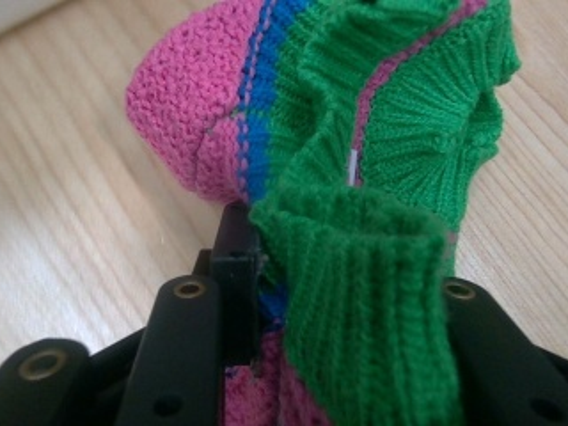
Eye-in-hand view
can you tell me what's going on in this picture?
a black gripper is at a bunched-up knitted item in green, pink and blue, on a light wood surface.
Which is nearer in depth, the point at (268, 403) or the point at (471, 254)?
the point at (268, 403)
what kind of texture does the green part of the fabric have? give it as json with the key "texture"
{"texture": "ribbed knit"}
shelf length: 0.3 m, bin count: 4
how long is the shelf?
the shelf is 0.3 m long.
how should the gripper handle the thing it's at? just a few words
grip gently, avoid snagging the yarn
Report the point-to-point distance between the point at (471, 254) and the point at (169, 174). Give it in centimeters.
10.2 cm
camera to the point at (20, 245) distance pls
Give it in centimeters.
10.5 cm
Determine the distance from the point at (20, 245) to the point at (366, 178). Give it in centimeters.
9.7 cm
